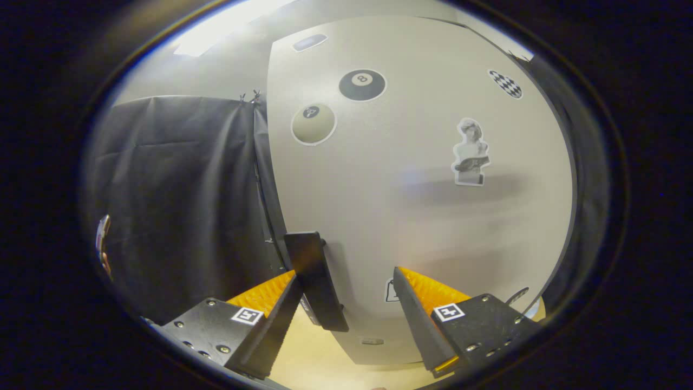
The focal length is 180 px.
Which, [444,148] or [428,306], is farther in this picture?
[444,148]

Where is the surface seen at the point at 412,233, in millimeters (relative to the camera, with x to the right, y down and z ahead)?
(55, 32, 150)

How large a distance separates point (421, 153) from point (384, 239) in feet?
0.307

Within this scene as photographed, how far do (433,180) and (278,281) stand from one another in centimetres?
16.1

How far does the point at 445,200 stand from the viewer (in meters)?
0.139

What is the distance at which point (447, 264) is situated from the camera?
14.4cm

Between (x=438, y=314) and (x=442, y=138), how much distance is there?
15.2 cm

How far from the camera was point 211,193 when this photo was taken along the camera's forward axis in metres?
0.379

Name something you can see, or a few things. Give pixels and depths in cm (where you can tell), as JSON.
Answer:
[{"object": "pale cabinet door", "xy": [411, 179], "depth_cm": 14.5}, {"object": "door handle", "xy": [315, 281]}]

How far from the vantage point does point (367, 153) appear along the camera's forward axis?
0.496ft

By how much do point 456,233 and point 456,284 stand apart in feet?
0.218

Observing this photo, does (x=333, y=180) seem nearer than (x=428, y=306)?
No

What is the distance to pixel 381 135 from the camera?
146mm

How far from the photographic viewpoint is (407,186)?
0.146m

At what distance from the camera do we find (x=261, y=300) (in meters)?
0.089

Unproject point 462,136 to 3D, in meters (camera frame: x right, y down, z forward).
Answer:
(0.101, -0.069, 0.127)

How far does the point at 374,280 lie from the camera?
164mm

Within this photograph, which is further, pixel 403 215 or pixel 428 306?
pixel 403 215
